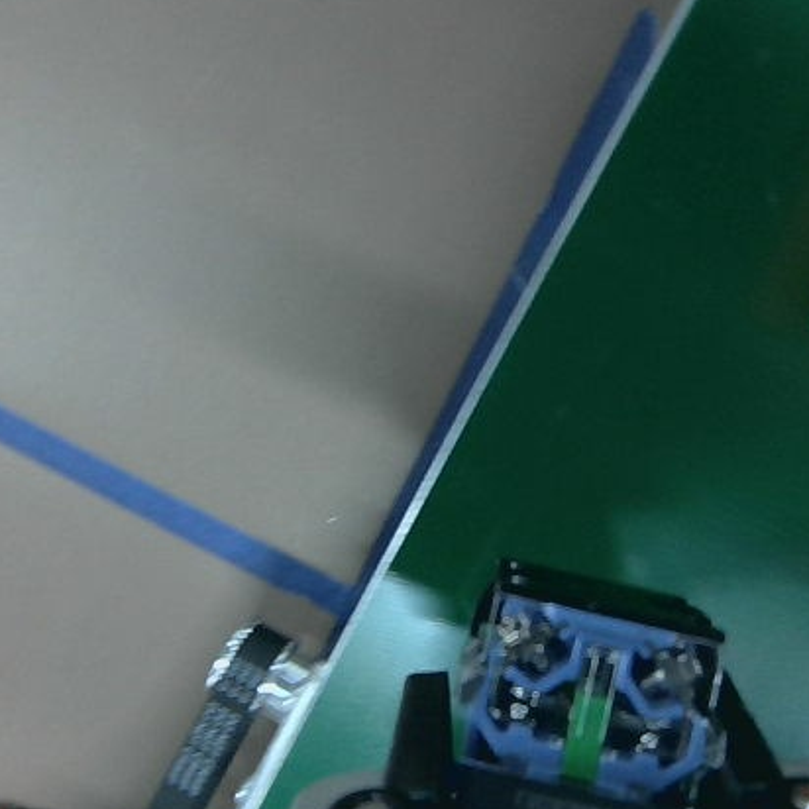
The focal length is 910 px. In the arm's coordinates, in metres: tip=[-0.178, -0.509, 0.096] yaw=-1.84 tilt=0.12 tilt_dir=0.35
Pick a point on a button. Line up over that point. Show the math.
Button: at (590, 700)
Spot straight below the gripper: (563, 724)
Offset right in the picture ≈ 0.005 m
Offset up in the picture ≈ 0.013 m
Picture right, in the arm's axes = (cos(yaw), sin(yaw)) = (cos(-1.84), sin(-1.84)) = (-0.266, -0.964)
Picture up, in the arm's axes = (-sin(yaw), cos(yaw)) = (0.964, -0.266)
Move = offset right × picture right + offset up × picture up = 0.005 × (-0.266, -0.964) + 0.013 × (0.964, -0.266) = (0.011, -0.008) m
New position = tip + move = (-0.178, -0.509) + (0.011, -0.008) = (-0.167, -0.517) m
Length of the move = √(0.011² + (-0.008)²) = 0.014 m
Lined up already (within 0.02 m)? 0.014 < 0.02, so yes
